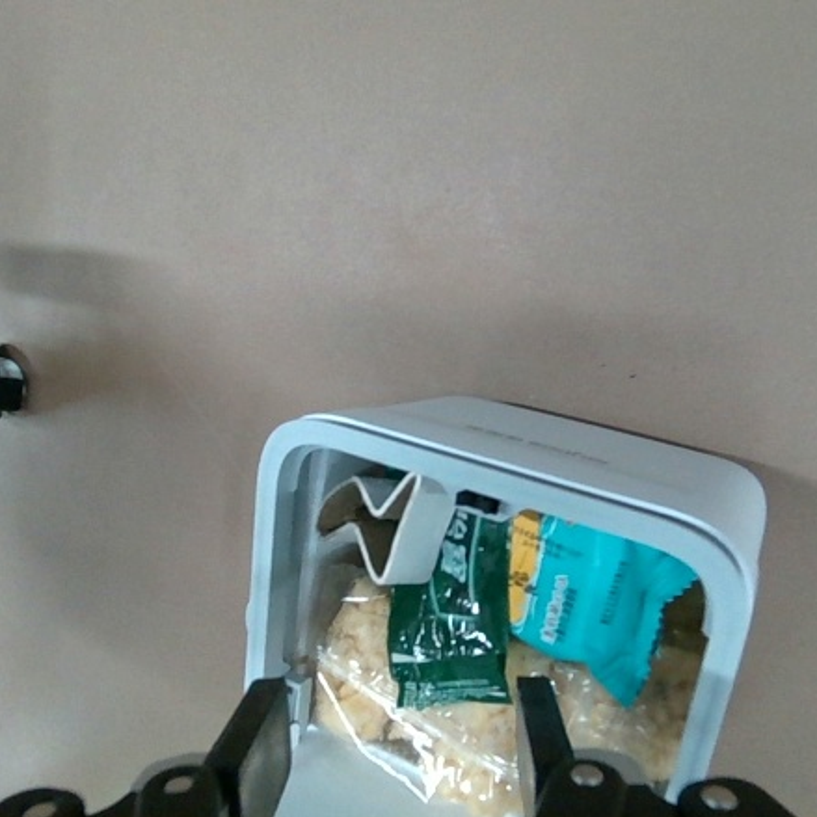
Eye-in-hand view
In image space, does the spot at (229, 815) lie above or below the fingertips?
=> below
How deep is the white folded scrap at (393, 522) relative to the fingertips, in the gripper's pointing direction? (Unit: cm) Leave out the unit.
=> 6.5
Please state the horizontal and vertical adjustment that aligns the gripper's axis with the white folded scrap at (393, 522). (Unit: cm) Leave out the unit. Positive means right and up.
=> (-0.5, 3.0)
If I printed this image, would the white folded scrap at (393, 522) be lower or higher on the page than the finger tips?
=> higher
